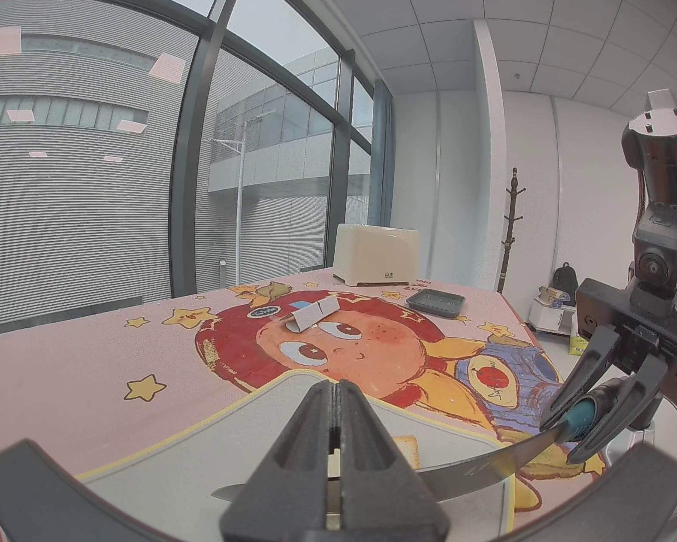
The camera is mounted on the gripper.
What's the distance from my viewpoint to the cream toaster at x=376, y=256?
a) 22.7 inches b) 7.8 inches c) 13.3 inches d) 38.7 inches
a) 22.7 inches

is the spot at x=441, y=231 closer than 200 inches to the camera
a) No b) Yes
b) Yes

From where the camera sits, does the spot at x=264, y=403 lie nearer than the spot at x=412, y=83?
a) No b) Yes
b) Yes

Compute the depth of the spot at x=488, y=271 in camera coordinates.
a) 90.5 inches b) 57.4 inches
b) 57.4 inches

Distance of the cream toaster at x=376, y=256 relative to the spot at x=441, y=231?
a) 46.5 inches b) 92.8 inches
b) 92.8 inches

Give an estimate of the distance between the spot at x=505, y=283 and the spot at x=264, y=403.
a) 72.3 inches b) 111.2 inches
b) 111.2 inches

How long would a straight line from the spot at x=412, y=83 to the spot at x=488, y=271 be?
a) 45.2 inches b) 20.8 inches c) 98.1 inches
c) 98.1 inches

